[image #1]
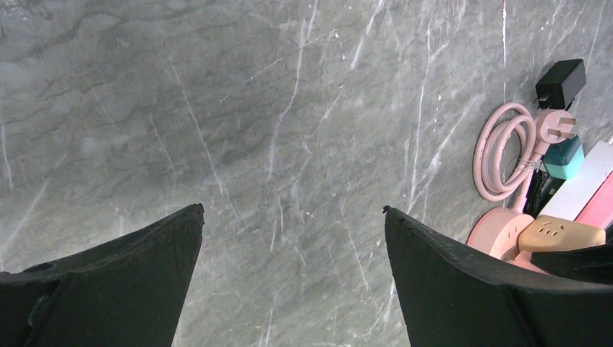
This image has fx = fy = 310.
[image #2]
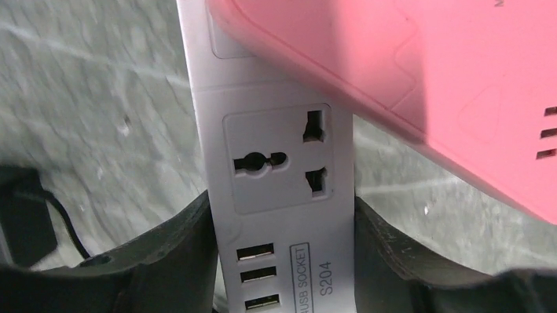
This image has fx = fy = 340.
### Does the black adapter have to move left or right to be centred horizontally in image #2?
Right

